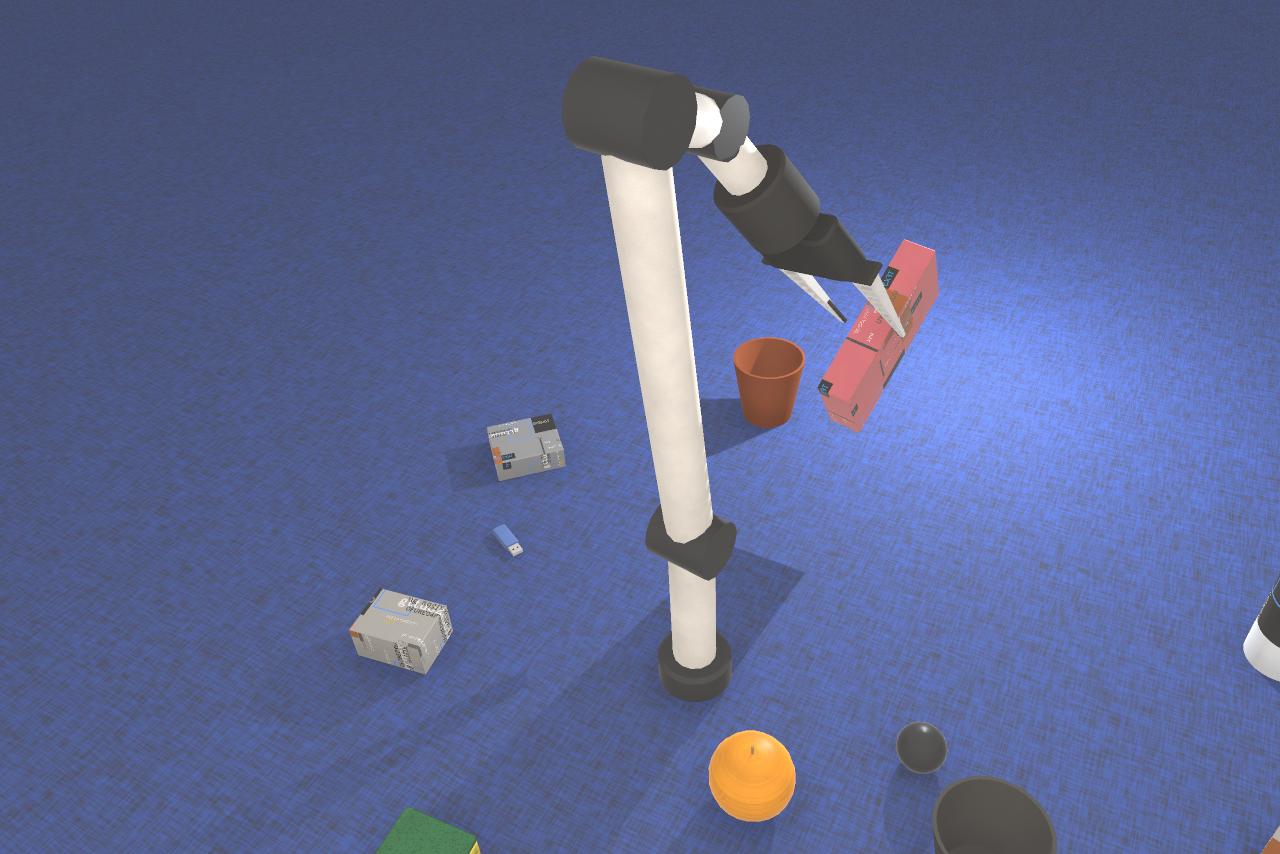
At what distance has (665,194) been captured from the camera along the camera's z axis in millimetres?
590

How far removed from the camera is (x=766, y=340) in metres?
1.24

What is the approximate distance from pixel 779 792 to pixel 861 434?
527mm

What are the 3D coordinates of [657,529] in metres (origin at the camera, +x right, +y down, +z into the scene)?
(0.015, 0.085, 0.826)

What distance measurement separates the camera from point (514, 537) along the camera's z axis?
1.10 m

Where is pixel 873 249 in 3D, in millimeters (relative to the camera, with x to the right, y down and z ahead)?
(366, -279, 1560)

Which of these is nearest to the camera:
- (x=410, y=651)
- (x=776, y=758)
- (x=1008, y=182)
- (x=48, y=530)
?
(x=776, y=758)

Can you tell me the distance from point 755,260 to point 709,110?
33.24 inches

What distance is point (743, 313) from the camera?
144.0cm

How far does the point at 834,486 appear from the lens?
115.0 cm

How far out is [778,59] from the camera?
222.7 cm

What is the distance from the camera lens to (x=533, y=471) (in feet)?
3.91

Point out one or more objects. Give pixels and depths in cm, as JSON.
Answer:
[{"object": "plug", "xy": [507, 539], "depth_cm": 110.0}]

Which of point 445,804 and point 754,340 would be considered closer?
point 445,804

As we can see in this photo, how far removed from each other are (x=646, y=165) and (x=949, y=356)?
2.884 ft

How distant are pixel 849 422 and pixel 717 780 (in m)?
0.40

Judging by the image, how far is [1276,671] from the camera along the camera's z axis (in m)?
0.91

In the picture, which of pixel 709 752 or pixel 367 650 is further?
pixel 367 650
